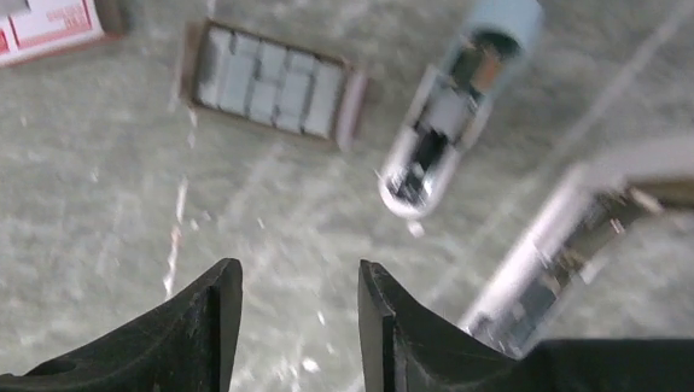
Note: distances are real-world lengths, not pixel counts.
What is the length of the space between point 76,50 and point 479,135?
19.7cm

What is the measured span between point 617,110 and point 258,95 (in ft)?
0.51

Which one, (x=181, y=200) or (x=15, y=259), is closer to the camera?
(x=181, y=200)

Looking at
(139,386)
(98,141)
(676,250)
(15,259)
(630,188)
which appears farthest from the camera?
(15,259)

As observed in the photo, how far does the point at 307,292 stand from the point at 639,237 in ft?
0.52

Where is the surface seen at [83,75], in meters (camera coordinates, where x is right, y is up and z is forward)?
(-0.132, 0.061, 0.257)

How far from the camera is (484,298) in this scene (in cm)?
25.2

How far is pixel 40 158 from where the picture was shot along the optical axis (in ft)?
0.89

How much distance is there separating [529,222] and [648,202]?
0.06m

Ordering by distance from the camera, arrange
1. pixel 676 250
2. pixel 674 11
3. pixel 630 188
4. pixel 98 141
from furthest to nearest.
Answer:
1. pixel 98 141
2. pixel 676 250
3. pixel 674 11
4. pixel 630 188

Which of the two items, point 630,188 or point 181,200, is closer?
point 630,188

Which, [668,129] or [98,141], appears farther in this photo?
[98,141]

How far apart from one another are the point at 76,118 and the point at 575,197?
9.52 inches

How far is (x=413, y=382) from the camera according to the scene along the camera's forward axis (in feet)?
0.21

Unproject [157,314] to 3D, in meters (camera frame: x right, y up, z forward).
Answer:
(-0.038, -0.024, 0.102)

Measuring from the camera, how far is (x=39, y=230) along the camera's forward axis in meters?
0.28

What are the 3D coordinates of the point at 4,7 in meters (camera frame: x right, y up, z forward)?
(-0.161, 0.088, 0.237)

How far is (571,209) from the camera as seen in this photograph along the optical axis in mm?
224

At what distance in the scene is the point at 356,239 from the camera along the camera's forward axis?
259 mm

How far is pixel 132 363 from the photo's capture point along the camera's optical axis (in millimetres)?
74

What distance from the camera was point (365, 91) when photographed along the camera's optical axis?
241mm

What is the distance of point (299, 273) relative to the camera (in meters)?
0.27

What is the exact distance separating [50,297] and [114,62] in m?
0.14
